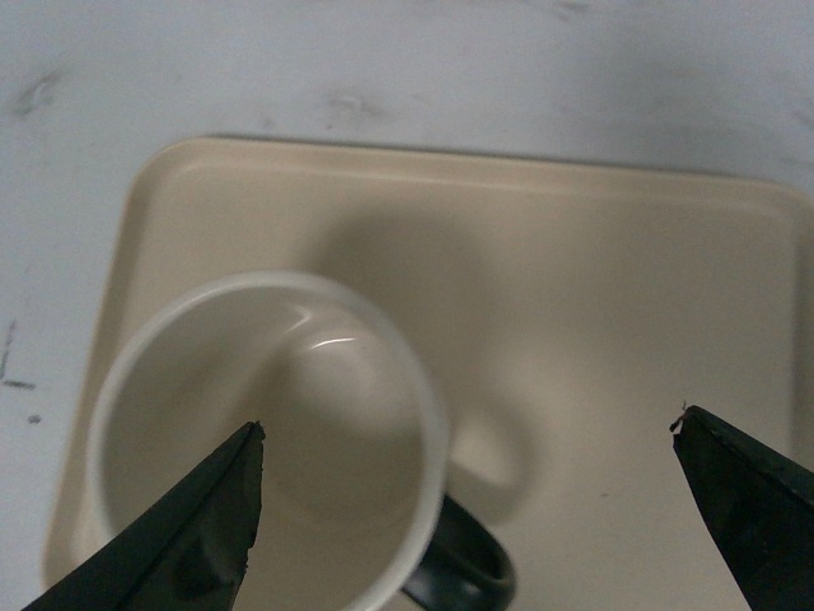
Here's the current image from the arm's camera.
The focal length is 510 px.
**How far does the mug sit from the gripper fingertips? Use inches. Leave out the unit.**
5.0

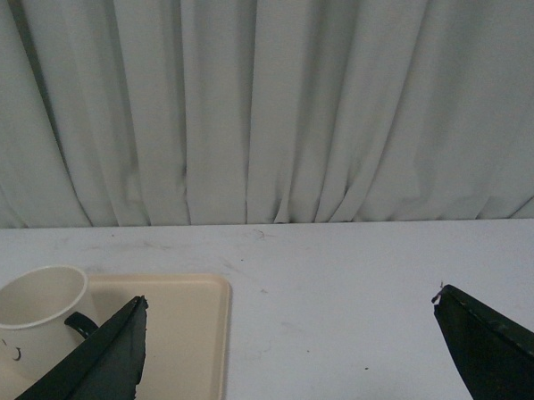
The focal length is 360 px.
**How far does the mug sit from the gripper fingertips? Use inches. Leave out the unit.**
12.0

